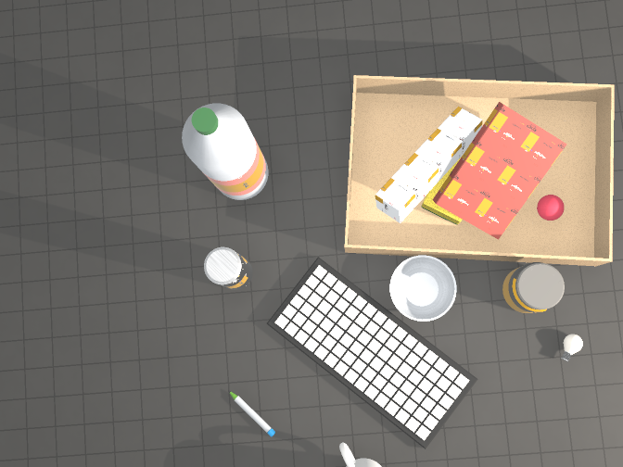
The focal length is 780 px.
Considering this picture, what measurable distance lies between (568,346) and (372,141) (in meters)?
0.427

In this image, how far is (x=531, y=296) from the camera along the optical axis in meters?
1.097

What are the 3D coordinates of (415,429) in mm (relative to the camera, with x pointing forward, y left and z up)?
(1162, -154, -290)

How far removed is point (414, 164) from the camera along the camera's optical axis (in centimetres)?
113.9

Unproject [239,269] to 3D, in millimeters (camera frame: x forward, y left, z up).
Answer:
(1091, 100, -50)

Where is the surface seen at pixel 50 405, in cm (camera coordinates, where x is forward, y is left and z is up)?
(121.3, 40.6, -26.8)

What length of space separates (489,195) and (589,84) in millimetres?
216

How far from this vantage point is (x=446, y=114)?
1235 millimetres

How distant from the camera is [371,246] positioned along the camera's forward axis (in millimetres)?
1142

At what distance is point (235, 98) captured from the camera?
4.134 feet

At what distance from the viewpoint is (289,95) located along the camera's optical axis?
4.120 feet

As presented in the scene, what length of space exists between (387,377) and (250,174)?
0.365 meters

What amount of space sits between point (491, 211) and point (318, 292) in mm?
286

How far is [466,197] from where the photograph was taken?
1.159 m

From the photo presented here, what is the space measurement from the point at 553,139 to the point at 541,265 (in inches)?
7.33

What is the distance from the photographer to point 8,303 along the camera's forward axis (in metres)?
1.237

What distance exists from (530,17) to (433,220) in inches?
14.30

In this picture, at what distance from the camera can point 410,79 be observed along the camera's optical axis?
117.1cm
